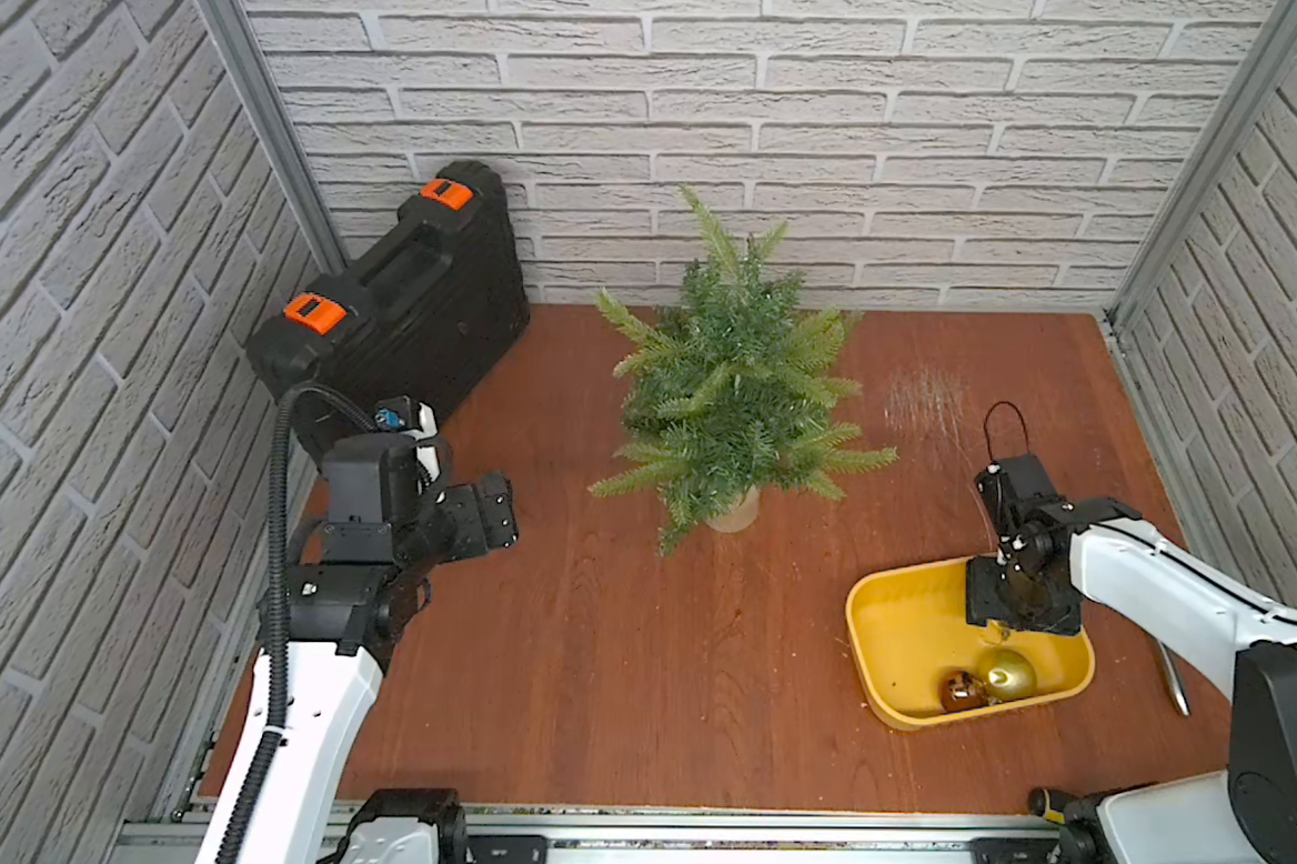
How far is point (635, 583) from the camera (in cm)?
95.1
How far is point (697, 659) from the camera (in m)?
0.90
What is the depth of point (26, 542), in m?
0.66
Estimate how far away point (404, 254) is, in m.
0.93
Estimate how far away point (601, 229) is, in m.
1.17
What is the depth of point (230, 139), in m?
0.94
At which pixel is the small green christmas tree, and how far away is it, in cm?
(732, 395), 84.1 cm
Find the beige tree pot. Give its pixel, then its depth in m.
(744, 510), 0.967 m
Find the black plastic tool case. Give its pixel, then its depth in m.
(439, 297), 0.955 m
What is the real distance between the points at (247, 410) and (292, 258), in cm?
23.4
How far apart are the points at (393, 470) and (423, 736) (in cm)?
40.8
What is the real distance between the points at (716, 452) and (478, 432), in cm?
43.6
